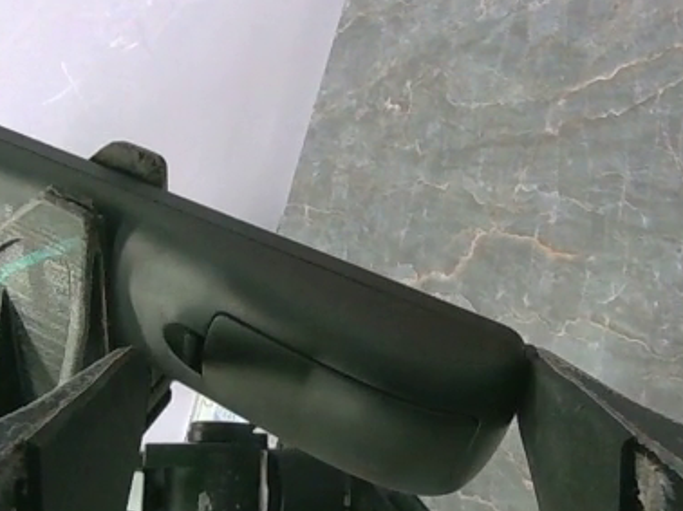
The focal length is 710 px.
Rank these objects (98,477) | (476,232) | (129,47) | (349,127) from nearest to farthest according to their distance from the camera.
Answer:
1. (98,477)
2. (476,232)
3. (349,127)
4. (129,47)

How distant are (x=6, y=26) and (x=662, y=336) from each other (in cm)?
55.5

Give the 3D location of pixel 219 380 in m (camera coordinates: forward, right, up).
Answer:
(0.149, -0.026, -0.026)

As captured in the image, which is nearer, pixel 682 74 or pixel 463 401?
pixel 463 401

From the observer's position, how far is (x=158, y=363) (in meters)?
0.16

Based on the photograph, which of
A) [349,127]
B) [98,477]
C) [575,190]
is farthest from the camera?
[349,127]

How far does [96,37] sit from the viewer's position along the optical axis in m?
0.62

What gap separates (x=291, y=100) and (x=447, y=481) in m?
0.61

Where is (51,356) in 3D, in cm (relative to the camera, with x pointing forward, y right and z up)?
(16.4, -6.8, -2.4)

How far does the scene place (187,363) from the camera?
15.2 cm

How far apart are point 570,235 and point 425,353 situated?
0.872 ft

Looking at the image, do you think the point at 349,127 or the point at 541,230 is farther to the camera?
the point at 349,127

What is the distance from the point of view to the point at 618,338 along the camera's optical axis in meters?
0.34

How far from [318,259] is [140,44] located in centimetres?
55.8

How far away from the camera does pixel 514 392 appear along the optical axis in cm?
13.7

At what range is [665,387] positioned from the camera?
0.32 metres

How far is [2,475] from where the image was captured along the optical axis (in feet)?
0.28

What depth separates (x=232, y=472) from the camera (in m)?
0.42

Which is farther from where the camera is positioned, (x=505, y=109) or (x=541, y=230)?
(x=505, y=109)

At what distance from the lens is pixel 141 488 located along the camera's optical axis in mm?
392

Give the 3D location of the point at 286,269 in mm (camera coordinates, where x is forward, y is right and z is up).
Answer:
(142, -11, -3)

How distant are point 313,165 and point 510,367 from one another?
1.700 ft
